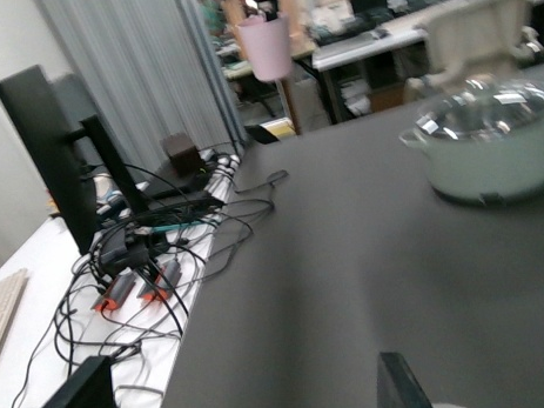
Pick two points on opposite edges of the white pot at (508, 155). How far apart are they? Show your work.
Real span ≈ 20.8 cm
Opposite edges: (487, 84), (494, 202)
Apparent span = √((494 - 487)² + (202 - 84)²) = 118 px
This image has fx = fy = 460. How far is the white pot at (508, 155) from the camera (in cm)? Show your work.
Distance = focal length · real span / apparent span = 460 · 20.8 / 118 = 81.1 cm
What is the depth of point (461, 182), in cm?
80.1
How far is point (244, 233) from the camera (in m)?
1.004
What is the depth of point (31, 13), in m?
2.355
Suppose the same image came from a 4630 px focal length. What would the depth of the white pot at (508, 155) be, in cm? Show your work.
Distance = focal length · real span / apparent span = 4630 · 20.8 / 118 = 816.1 cm
